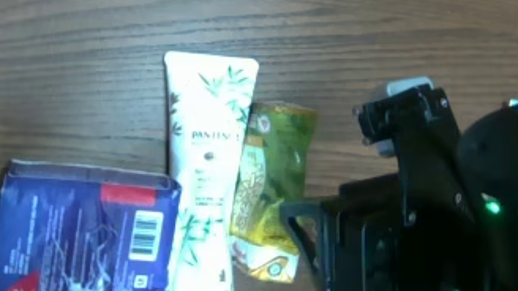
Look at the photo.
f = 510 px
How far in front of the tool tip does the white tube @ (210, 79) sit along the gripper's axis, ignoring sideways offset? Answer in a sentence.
In the gripper's forward direction, the gap from the tips to the white tube measures 0.302 meters.

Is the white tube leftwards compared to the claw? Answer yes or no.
yes

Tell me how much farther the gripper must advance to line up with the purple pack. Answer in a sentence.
The fingertips would draw level with the purple pack after a forward move of 0.188 meters.

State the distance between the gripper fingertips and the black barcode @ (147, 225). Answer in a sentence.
The straight-line distance between the gripper tips and the black barcode @ (147, 225) is 0.271 meters.

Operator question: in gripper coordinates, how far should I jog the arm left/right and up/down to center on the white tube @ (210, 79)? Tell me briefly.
You'd move 0.032 meters to the left and 0.104 meters down.

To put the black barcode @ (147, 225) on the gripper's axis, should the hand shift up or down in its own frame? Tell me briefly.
Shift down.

